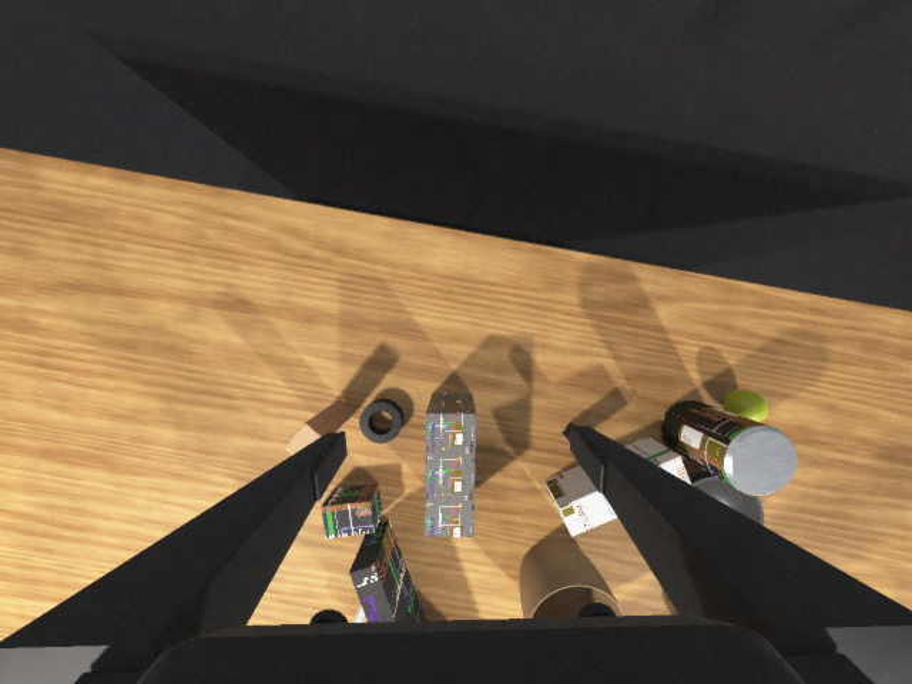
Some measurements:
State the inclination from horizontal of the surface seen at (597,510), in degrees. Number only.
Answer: 0
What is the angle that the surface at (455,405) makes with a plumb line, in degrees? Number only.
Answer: 0
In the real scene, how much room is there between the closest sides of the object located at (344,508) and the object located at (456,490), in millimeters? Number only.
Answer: 70
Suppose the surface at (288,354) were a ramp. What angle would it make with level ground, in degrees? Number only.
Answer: 0
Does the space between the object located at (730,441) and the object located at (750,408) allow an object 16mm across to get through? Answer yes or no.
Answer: no
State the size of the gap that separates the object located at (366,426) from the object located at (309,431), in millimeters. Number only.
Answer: 13
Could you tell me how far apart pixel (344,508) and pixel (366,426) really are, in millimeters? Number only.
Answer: 100
